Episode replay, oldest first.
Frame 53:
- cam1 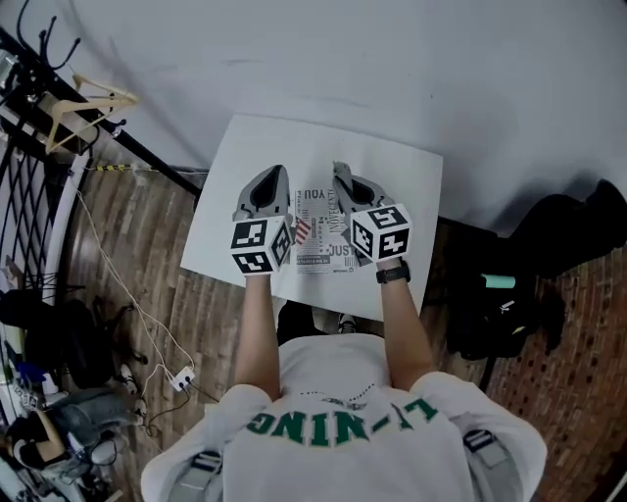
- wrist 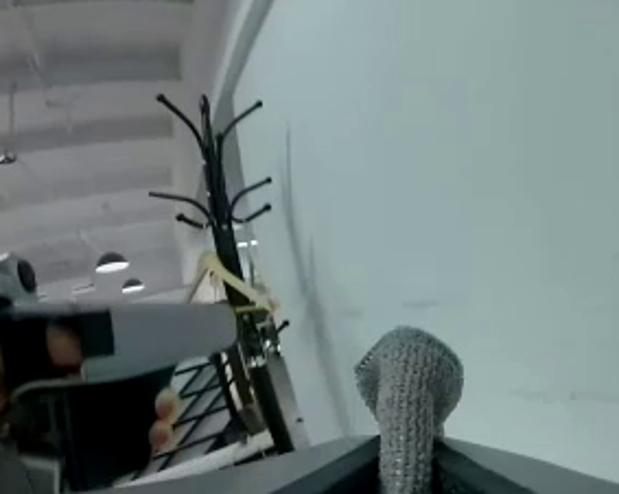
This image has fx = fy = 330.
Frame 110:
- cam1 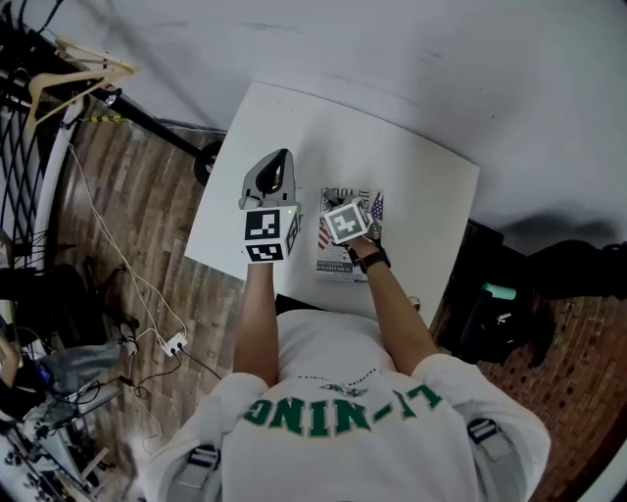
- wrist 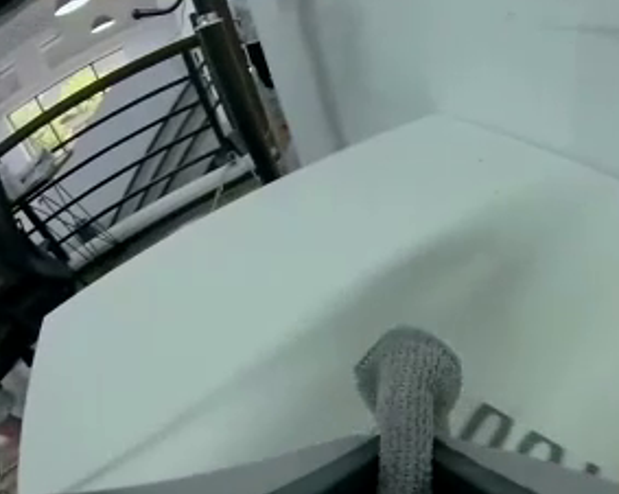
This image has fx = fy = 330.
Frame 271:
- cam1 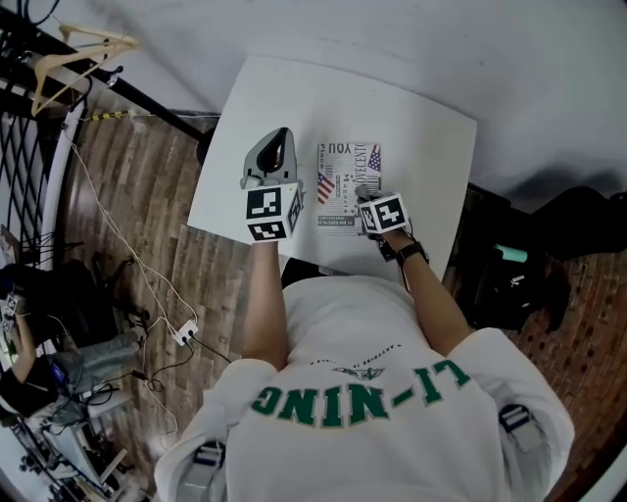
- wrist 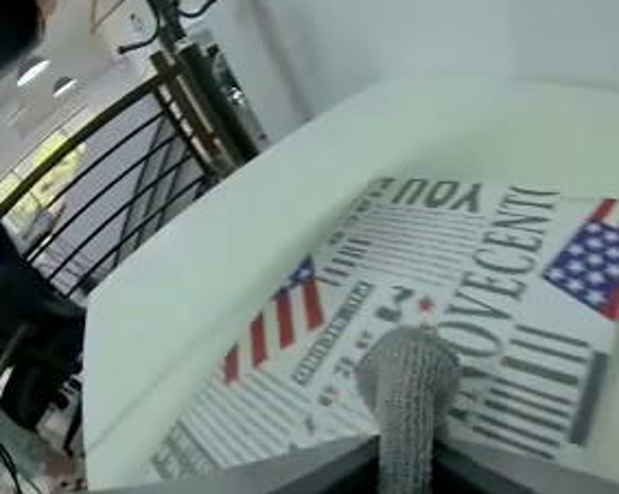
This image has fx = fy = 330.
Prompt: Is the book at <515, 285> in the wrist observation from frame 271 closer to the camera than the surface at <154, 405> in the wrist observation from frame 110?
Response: Yes.

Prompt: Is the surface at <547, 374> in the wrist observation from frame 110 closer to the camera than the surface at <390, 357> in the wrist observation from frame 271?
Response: No.

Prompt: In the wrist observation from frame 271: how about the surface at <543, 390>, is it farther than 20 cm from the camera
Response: No.

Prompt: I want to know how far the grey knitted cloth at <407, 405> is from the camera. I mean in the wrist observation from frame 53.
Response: About 9.0 cm.

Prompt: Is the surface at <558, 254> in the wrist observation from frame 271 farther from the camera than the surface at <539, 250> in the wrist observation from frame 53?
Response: No.

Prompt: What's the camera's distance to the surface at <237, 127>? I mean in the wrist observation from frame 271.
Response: About 86.1 cm.

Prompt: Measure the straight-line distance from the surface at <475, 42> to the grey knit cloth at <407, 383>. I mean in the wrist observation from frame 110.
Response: About 40.4 cm.

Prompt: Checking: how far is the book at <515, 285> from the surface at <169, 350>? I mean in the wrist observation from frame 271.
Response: About 26.1 cm.

